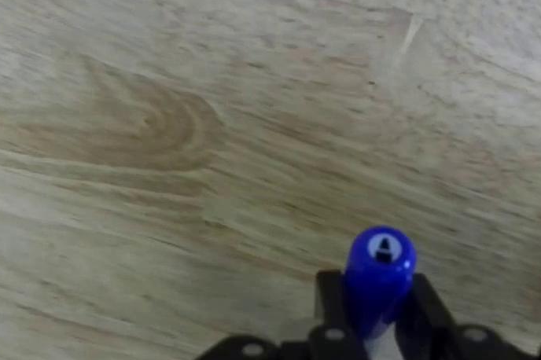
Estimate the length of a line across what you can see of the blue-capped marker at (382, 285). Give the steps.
Physical size ≈ 1.8 cm
Endpoints: (344, 275), (407, 292)
Size in pixels = √((407 - 344)² + (292 - 275)²) = 65 px
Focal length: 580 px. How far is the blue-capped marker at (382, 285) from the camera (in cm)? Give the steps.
Distance = focal length · physical size / size in pixels = 580 · 1.8 / 65 = 16.1 cm
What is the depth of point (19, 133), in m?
0.218
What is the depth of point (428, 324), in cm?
13.9
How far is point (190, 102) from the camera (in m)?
0.214
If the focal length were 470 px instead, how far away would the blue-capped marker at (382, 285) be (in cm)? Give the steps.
Distance = focal length · physical size / size in pixels = 470 · 1.8 / 65 = 13.0 cm
